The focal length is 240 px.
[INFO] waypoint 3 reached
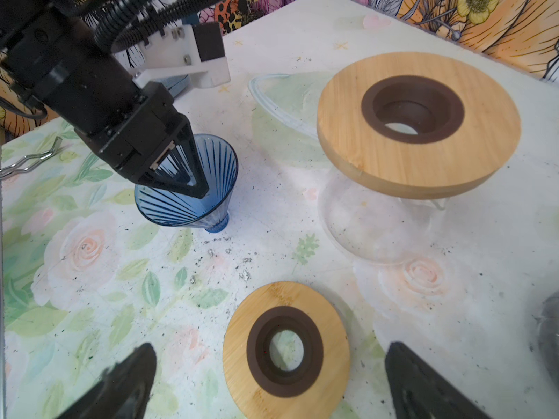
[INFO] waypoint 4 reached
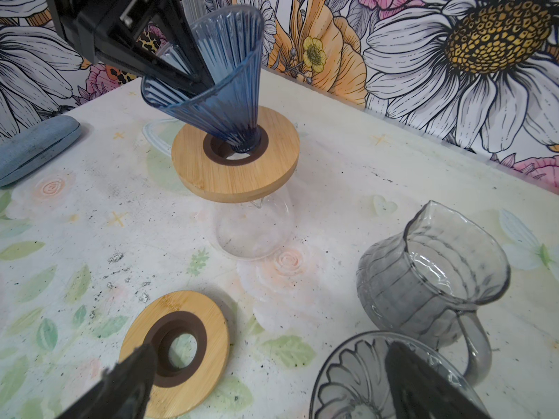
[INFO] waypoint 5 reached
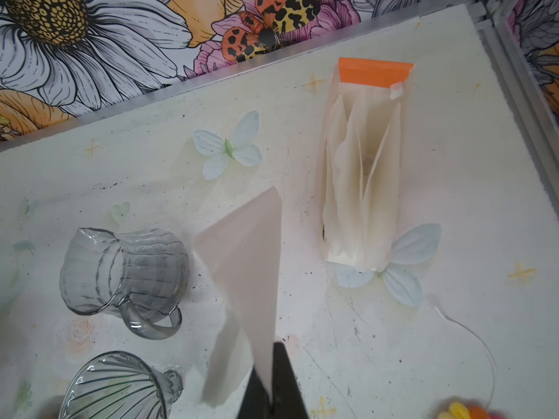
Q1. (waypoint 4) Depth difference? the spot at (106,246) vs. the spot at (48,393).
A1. 90 millimetres

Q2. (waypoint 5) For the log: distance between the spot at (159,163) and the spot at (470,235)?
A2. 406 millimetres

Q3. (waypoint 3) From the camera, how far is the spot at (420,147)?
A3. 143 millimetres

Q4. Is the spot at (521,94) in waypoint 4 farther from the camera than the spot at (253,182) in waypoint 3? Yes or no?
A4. yes

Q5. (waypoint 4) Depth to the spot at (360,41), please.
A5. 442 millimetres

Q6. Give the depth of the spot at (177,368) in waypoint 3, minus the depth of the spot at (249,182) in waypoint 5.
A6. -115 millimetres

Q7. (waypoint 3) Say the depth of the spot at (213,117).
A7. 370 millimetres

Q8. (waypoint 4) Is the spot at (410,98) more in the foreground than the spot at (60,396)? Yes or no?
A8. no

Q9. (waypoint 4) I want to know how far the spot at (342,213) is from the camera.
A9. 329 millimetres

